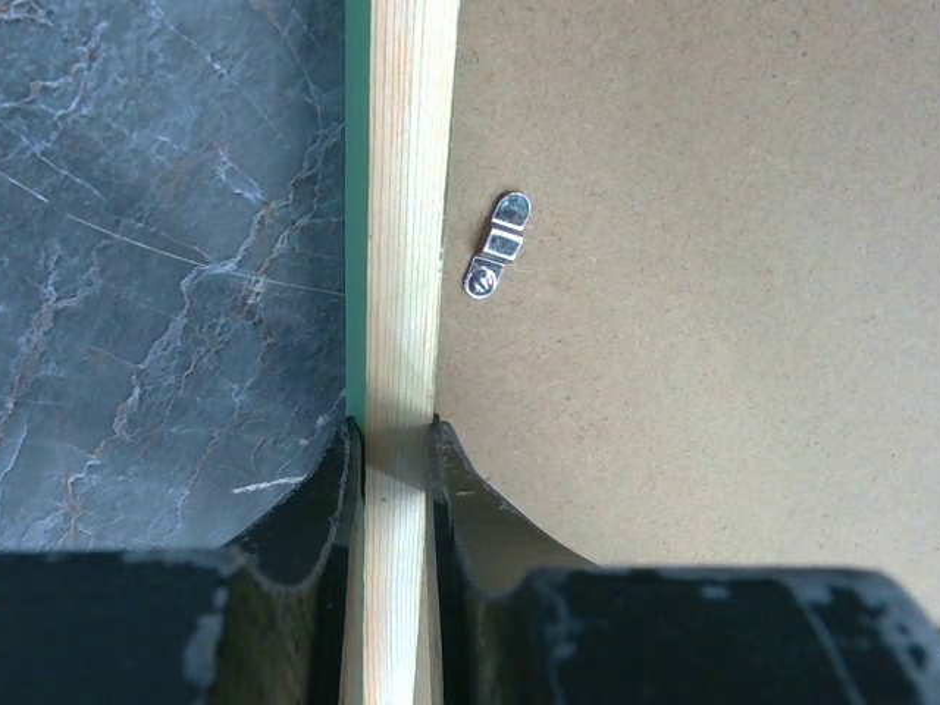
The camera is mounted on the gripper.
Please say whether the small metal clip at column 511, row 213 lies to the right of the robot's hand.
yep
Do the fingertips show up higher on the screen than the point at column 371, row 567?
yep
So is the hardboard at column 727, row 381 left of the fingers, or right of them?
right
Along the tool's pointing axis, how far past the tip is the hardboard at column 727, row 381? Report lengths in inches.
around 0.9in
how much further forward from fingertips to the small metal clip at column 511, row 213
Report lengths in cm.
around 2.3cm
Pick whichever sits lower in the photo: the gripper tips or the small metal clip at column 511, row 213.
the gripper tips
